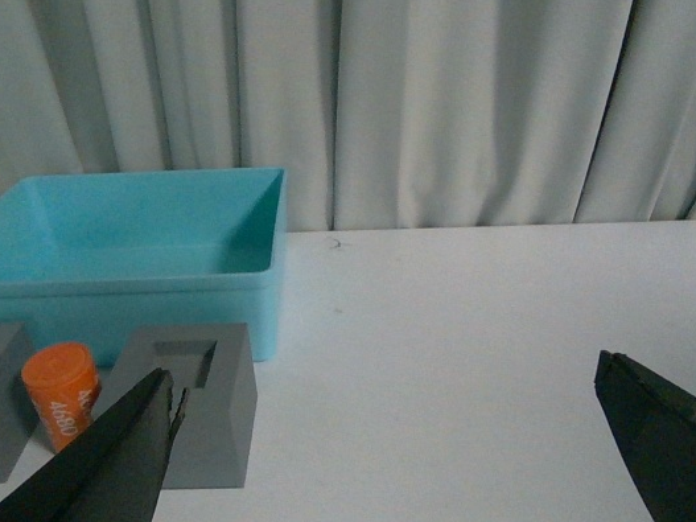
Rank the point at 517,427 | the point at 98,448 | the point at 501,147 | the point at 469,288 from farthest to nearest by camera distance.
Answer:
the point at 501,147, the point at 469,288, the point at 517,427, the point at 98,448

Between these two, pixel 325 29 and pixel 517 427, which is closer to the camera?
pixel 517 427

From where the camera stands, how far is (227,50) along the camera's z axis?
1.859 feet

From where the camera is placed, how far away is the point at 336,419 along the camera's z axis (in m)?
0.428

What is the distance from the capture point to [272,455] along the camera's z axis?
399 millimetres

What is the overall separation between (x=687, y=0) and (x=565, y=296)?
320 mm

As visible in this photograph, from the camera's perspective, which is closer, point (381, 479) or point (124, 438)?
point (124, 438)

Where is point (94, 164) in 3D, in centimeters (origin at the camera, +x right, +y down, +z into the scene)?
(-31.6, -12.0, 63.7)

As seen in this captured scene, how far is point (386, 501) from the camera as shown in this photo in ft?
1.205

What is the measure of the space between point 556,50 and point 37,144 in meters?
0.600

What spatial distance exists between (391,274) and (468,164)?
17.2 centimetres

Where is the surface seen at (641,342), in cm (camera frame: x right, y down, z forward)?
(28.0, 7.8, 51.5)

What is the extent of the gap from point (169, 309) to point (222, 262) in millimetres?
188

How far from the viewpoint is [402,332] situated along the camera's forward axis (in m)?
0.525

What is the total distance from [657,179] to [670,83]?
0.411 feet

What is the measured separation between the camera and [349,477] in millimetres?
383

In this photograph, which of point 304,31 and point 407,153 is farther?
point 407,153

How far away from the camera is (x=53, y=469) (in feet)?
0.232

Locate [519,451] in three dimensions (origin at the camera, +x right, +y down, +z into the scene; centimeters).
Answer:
(13.0, 14.4, 40.5)

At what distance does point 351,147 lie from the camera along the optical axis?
24.52 inches

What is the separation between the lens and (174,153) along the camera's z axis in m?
0.620

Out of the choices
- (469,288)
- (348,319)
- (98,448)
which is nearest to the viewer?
(98,448)

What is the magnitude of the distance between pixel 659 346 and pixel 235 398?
1.325ft
